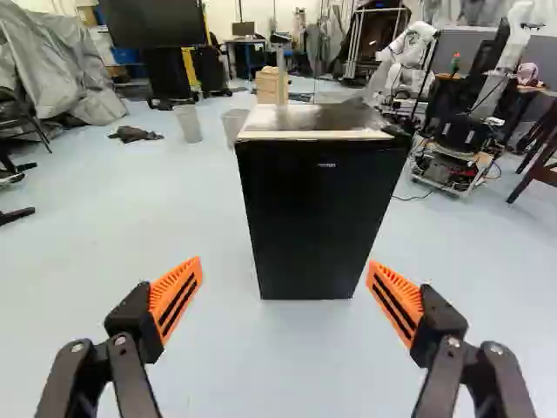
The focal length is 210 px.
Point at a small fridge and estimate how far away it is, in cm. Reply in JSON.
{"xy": [322, 209], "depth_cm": 67.1}
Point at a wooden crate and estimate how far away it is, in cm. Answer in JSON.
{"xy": [267, 85], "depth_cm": 332.3}
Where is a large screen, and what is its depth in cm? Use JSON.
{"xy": [155, 22], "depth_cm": 298.6}
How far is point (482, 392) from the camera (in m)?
0.096
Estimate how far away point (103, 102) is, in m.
3.369
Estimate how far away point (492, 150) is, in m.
1.506
